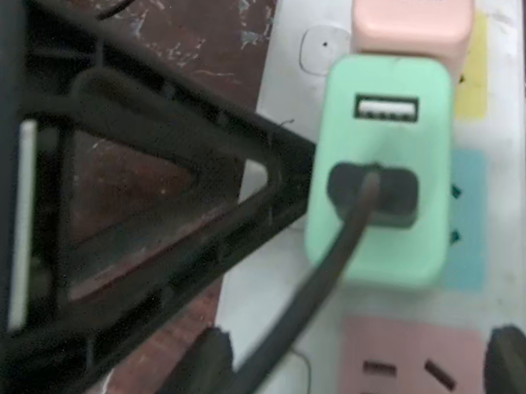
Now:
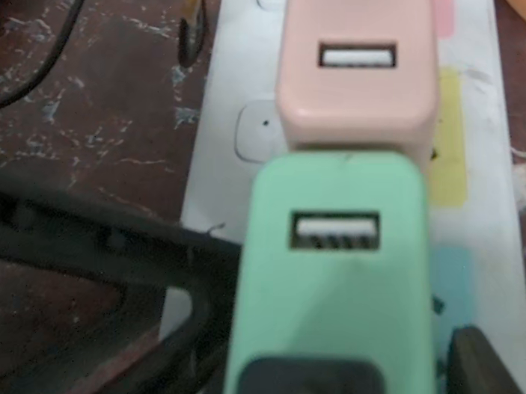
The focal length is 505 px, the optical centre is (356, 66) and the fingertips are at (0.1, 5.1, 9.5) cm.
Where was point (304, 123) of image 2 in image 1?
[371, 34]
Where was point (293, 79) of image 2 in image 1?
[366, 1]
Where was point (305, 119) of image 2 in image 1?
[373, 31]
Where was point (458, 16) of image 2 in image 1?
out of view
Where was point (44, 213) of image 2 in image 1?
[179, 91]
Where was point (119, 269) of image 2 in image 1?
[219, 140]
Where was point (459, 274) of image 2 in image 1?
[473, 171]
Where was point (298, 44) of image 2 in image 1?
out of view
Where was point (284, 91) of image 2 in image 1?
[359, 9]
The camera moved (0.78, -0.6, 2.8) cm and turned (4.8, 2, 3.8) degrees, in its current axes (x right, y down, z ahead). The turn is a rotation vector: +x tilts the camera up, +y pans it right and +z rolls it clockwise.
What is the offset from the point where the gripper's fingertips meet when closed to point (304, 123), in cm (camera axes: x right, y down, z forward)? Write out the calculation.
Match in image 1: (371, 34)
Lens distortion: small
With the camera's turn undone = (371, 34) rotated by (-4.8, -2, -3.8) degrees = (353, 76)
Shift in x = 353 - 304 = 49 px
Pixels from centre = 353 - 356 = -3 px
Depth = (focal length * move right - pixels from centre * move ahead) / shift = (505 * 0.78 - (-3) * 2.8) / 49 = (393.9 - (-8.4)) / 49 = 402.3 / 49 = 8.2 cm
Right of the camera = (x - centre x) * depth / focal length = (304 - 356) * 8.2 / 505 = -0.8 cm
Down from the camera = (y - centre y) * depth / focal length = (123 - 66) * 8.2 / 505 = 0.9 cm
Offset = (right, down, depth) - fingertips = (-0.8, 0.9, 8.2) - (0.1, 5.1, 9.5) = (-0.9, -4.2, -1.3) cm
Would closing now pinch that exact spot? no
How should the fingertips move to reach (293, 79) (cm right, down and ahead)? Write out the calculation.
Match in image 1: (366, 1)
Lens distortion: small
With the camera's turn undone = (366, 1) rotated by (-4.8, -2, -3.8) degrees = (345, 44)
Shift in x = 345 - 293 = 52 px
Pixels from centre = 345 - 356 = -11 px
Depth = (focal length * move right - pixels from centre * move ahead) / shift = (505 * 0.78 - (-11) * 2.8) / 52 = (393.9 - (-30.8)) / 52 = 424.7 / 52 = 8.2 cm
Right of the camera = (x - centre x) * depth / focal length = (293 - 356) * 8.2 / 505 = -1.0 cm
Down from the camera = (y - centre y) * depth / focal length = (79 - 66) * 8.2 / 505 = 0.2 cm
Offset = (right, down, depth) - fingertips = (-1.0, 0.2, 8.2) - (0.1, 5.1, 9.5) = (-1.1, -4.9, -1.3) cm
Would closing now pinch that exact spot? no
